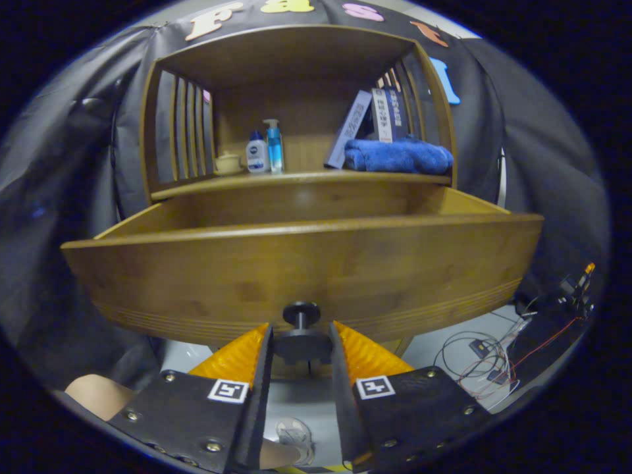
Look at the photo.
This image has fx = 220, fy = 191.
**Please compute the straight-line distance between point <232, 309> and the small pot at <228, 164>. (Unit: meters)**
0.522 m

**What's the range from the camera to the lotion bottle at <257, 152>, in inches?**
21.1 in

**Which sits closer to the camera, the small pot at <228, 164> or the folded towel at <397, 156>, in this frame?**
the folded towel

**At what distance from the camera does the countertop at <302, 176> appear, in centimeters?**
31.3 cm

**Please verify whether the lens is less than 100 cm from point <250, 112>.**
yes

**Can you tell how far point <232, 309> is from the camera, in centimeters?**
14.1 cm

